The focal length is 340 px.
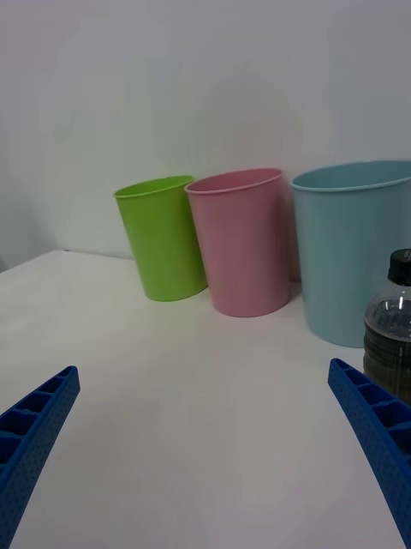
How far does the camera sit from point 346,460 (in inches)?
12.57

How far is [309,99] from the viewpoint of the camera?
1.665 feet

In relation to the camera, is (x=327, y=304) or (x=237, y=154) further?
(x=237, y=154)

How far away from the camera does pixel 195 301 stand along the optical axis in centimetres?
66.6

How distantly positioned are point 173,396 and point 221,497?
0.494ft

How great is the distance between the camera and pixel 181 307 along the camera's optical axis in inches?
25.73

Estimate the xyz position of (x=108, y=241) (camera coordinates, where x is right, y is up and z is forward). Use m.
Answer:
(-0.273, 0.104, 0.984)

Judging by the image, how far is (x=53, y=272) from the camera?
98.7 cm

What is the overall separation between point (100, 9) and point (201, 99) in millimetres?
284

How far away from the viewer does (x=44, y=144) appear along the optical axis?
37.79 inches

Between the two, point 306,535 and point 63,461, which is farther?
point 63,461

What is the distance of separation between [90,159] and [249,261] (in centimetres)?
56.9

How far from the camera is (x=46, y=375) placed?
1.749 feet

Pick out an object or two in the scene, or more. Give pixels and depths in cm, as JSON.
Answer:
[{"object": "bottle", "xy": [390, 339], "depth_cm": 29.2}]

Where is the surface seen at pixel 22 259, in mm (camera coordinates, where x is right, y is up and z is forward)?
(-756, 74, 1410)

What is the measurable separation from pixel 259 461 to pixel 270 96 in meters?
0.52

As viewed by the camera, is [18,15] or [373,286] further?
[18,15]

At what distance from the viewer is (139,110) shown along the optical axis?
70.5cm
